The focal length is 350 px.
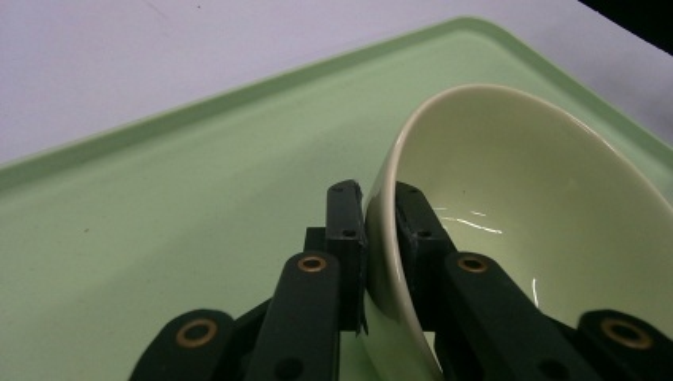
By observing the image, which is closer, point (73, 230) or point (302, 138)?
point (73, 230)

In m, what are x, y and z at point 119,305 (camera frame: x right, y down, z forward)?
(-0.078, 0.041, 0.123)

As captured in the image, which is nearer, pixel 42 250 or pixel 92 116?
pixel 42 250

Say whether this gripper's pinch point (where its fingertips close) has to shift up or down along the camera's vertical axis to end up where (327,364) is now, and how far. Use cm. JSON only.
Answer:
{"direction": "down", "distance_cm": 1.7}

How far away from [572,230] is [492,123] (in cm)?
6.3

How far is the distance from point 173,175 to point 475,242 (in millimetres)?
148

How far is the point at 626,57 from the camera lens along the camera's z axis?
339mm

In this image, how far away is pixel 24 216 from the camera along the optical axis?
132mm

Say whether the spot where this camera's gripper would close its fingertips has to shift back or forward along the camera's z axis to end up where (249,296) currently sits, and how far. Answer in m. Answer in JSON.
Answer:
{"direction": "forward", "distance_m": 0.021}

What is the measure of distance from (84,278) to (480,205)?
0.175 metres

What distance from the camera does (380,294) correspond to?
0.083m

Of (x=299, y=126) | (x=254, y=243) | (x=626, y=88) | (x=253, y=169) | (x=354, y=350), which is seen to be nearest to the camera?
(x=354, y=350)

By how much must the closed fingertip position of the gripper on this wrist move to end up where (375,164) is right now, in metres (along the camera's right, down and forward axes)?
(0.011, -0.022, 0.073)

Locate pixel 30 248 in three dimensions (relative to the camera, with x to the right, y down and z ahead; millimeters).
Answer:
(-113, 21, 127)

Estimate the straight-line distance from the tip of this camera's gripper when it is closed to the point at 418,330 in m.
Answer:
0.048

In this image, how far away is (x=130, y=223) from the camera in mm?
140

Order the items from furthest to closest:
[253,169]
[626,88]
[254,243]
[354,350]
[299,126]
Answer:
[626,88]
[299,126]
[253,169]
[254,243]
[354,350]

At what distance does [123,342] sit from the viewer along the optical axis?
118 millimetres

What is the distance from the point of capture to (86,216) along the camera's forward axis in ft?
0.451

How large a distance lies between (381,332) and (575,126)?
124mm

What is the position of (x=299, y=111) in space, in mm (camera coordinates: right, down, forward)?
(-21, -45, 196)

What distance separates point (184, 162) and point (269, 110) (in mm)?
55

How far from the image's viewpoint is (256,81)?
187mm

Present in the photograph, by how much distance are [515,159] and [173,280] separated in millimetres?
161

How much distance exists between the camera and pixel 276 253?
147 millimetres

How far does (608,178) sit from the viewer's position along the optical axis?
0.143 metres

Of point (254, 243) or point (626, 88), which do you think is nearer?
point (254, 243)
